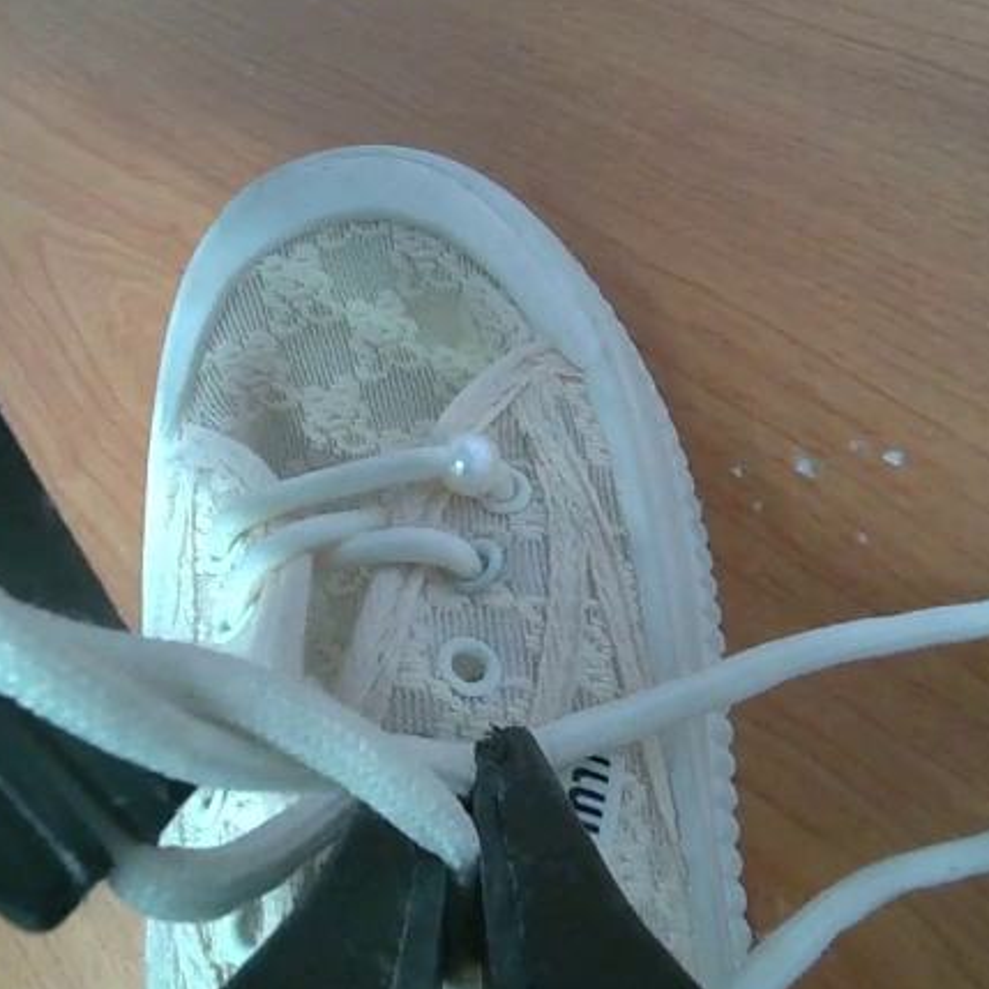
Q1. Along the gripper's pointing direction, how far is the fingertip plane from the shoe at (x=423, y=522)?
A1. approx. 2.6 in

